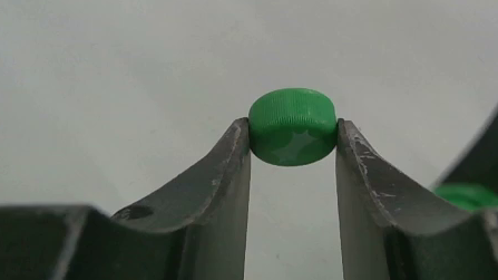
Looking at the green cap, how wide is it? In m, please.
0.028
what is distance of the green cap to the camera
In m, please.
0.133
